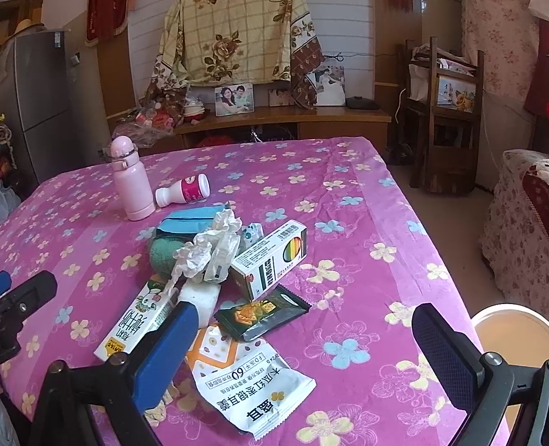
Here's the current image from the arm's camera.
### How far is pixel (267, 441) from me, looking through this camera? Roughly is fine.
16 cm

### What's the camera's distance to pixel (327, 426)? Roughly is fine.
16 cm

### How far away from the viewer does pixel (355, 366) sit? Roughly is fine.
21 cm

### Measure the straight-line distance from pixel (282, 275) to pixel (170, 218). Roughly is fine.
18 cm

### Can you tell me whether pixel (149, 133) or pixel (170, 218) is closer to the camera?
pixel (170, 218)

